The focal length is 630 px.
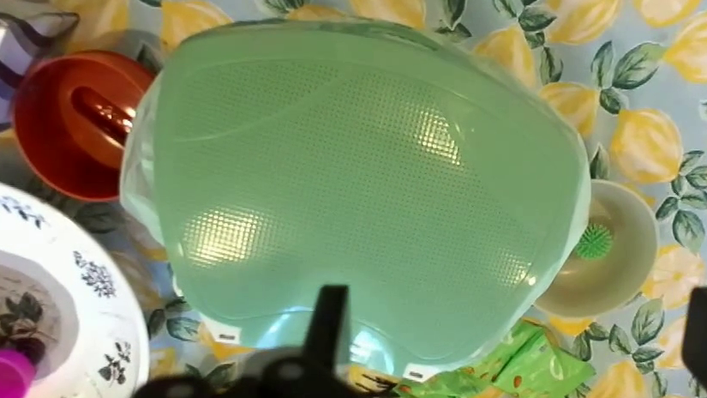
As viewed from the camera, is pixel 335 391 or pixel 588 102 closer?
pixel 335 391

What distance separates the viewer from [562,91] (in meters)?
0.62

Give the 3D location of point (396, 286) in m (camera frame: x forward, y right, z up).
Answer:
(0.414, 0.029, -0.058)

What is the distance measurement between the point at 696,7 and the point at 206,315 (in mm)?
529

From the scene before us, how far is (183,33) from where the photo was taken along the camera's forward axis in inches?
23.71

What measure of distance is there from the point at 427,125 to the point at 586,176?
0.402ft

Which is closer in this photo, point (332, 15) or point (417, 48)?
point (417, 48)

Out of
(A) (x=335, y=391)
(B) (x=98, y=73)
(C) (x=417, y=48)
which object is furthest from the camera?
(B) (x=98, y=73)

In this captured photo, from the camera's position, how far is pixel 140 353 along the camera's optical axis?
2.141ft

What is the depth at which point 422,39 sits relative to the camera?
397 mm

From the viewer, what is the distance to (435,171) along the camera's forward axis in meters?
0.39

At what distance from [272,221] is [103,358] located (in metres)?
0.39

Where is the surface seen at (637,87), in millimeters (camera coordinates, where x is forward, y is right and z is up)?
(616, 283, 111)

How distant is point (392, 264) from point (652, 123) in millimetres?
374

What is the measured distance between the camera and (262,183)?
0.39m

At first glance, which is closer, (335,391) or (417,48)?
(335,391)

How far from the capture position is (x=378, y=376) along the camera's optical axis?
70.5 cm

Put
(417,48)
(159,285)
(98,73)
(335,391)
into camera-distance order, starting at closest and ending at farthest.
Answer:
(335,391) < (417,48) < (98,73) < (159,285)

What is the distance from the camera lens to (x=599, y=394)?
2.360 feet

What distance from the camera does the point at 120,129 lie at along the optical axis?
61.2 centimetres

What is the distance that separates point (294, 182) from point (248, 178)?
0.03 metres

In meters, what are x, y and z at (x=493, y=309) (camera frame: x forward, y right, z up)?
(0.423, 0.096, -0.076)

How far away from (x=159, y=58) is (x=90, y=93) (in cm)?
6.9
